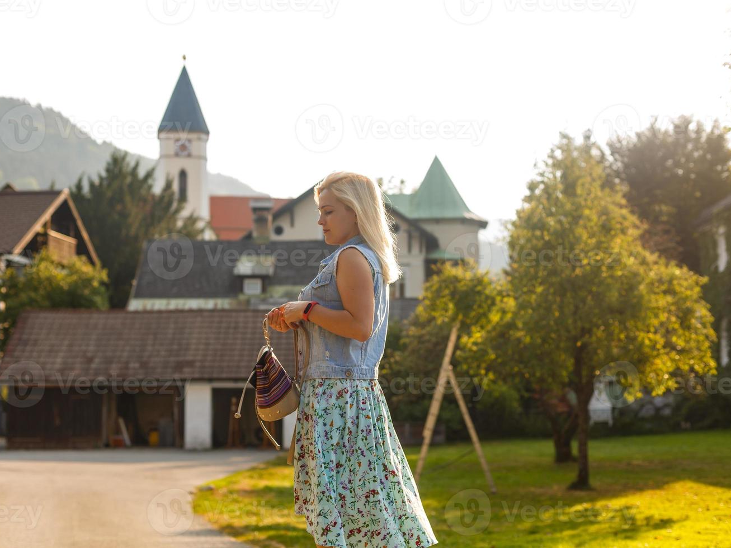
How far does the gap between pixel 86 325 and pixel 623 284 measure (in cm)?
2370

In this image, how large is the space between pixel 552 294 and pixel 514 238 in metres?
1.42

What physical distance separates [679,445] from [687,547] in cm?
1897

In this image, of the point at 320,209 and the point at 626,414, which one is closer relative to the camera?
the point at 320,209

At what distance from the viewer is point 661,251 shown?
138ft

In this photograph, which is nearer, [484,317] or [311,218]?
[484,317]

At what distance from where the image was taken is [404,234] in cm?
5652

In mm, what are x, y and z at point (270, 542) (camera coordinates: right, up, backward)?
(-993, -2818, -10000)

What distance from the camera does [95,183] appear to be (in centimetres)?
6261

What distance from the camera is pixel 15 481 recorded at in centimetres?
1676

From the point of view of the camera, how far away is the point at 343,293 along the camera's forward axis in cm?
445

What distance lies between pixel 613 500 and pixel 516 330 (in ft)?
12.4

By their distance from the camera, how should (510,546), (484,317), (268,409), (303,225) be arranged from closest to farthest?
(268,409)
(510,546)
(484,317)
(303,225)

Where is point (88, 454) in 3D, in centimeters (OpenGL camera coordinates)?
(-860, -559, -2946)

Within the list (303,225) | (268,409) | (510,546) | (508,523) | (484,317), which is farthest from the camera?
(303,225)

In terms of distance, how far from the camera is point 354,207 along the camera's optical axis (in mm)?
4523

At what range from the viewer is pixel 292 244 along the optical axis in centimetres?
4866

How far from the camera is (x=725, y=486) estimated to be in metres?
17.2

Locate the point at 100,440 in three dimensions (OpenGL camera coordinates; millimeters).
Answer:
(-9194, -5782, -33022)

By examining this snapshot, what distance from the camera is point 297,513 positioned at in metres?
4.56

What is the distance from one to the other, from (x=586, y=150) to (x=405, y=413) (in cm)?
1707

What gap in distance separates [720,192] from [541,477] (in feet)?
95.3

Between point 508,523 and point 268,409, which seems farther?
point 508,523
